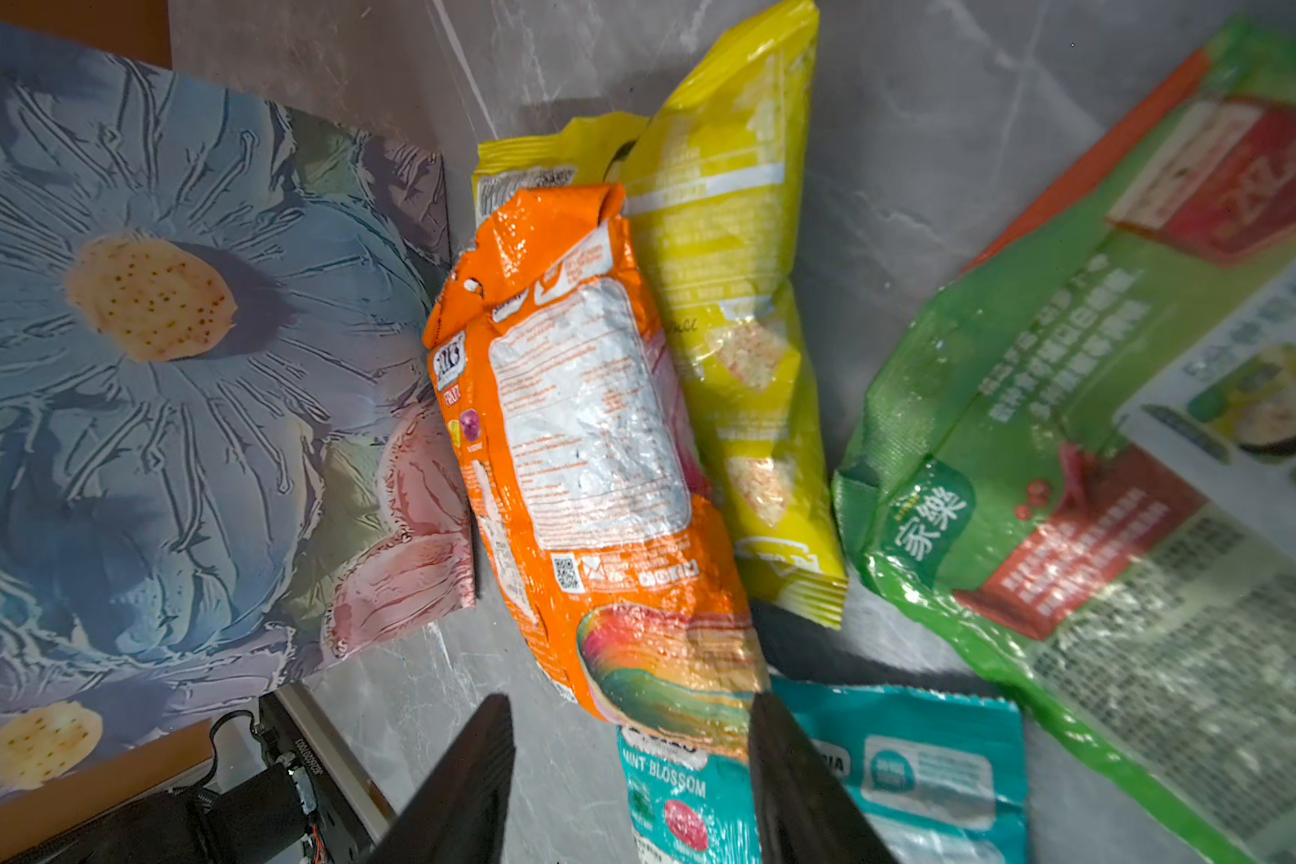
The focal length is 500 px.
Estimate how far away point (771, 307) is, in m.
0.120
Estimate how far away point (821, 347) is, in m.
0.146
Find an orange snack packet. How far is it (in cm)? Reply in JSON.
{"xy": [553, 374], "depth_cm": 13.3}
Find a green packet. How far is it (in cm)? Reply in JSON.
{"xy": [1100, 476], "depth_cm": 10.8}
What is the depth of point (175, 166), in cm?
15.4
